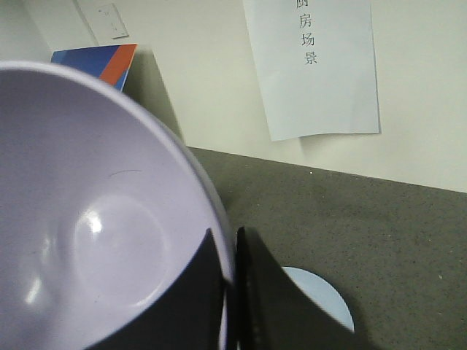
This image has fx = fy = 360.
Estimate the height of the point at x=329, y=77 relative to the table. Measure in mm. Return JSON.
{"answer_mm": 235}
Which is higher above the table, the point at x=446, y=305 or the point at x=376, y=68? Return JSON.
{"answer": "point at x=376, y=68"}
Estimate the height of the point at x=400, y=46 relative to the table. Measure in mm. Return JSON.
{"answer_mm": 272}
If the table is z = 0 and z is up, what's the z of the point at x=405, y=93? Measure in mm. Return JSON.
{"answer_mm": 192}
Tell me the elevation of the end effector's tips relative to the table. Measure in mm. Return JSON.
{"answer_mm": 400}
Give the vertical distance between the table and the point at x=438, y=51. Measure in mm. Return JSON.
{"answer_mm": 260}
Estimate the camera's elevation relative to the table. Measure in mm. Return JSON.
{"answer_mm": 485}
